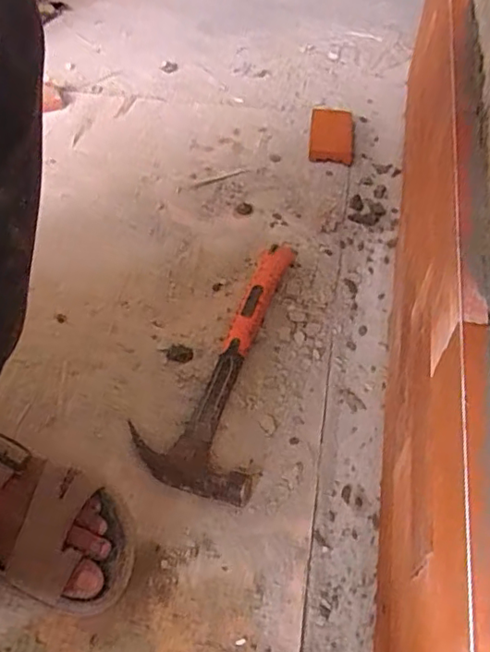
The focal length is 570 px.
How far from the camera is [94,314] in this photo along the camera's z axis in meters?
0.655

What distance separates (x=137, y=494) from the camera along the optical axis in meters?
0.512

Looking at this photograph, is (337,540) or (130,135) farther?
(130,135)

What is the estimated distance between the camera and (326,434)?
0.550 metres

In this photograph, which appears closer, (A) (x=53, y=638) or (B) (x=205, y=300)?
(A) (x=53, y=638)

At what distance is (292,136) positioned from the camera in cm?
88.2

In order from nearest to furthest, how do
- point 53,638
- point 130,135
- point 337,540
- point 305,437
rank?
point 53,638 < point 337,540 < point 305,437 < point 130,135

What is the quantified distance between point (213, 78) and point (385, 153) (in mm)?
327

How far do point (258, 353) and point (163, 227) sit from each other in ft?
0.813

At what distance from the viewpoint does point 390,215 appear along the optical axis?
30.49 inches

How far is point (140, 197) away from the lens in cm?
79.9

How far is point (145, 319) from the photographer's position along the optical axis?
65.1 centimetres

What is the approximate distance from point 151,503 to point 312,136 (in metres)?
0.599

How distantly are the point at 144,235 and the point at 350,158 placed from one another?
1.045ft

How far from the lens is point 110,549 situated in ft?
1.486

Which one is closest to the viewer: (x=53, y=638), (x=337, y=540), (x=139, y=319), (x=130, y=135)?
(x=53, y=638)

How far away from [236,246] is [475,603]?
55.0 centimetres

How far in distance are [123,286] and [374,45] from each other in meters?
0.745

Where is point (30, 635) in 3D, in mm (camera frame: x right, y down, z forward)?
(-169, 245, 432)

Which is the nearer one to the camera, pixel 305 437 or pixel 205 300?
pixel 305 437

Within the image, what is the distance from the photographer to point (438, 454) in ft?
1.066

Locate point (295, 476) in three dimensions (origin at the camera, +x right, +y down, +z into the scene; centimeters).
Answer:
(4.7, 14.2, 51.6)

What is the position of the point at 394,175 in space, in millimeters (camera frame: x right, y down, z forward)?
(216, -216, 832)
